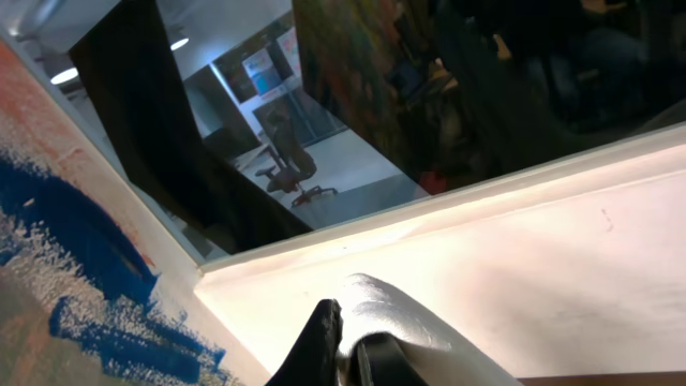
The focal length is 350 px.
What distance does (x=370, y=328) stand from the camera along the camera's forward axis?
0.076 meters

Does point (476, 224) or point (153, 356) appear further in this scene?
point (153, 356)

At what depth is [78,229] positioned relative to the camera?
0.562m

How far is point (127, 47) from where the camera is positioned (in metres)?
0.497

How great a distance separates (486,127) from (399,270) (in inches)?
9.87

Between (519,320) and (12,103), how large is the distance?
854mm

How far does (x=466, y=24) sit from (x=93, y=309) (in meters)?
0.675

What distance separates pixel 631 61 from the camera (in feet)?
1.213

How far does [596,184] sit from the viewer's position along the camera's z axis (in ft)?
1.312

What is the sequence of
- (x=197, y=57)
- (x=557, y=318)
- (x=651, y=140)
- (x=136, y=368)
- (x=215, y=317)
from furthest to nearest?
1. (x=215, y=317)
2. (x=136, y=368)
3. (x=557, y=318)
4. (x=197, y=57)
5. (x=651, y=140)

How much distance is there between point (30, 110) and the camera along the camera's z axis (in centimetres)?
54.8

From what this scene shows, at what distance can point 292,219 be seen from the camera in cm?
60.3

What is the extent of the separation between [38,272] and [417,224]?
556mm

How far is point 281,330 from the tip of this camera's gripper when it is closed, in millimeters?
688

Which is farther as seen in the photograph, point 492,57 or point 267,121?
point 267,121

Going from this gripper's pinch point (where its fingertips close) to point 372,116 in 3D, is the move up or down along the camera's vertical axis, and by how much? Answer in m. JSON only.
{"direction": "up", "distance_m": 0.137}

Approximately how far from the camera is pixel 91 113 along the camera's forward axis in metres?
0.581

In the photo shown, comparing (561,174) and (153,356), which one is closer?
(561,174)

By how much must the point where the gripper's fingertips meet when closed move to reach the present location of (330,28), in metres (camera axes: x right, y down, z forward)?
(-0.017, -0.233, 0.325)

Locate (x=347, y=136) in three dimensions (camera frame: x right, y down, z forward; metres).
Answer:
(0.003, -0.080, 0.493)

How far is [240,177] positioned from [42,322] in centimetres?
34.5

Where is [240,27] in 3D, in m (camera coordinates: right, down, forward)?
(-0.134, -0.213, 0.443)

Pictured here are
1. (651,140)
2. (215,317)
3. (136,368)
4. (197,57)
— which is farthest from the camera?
(215,317)

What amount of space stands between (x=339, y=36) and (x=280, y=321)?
544 millimetres

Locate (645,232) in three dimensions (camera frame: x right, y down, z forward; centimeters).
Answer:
(36.2, 4.7, 41.4)

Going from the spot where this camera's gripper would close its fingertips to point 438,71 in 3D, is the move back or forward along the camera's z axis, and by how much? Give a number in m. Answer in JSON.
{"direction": "forward", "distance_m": 0.323}

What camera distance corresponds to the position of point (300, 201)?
577 mm
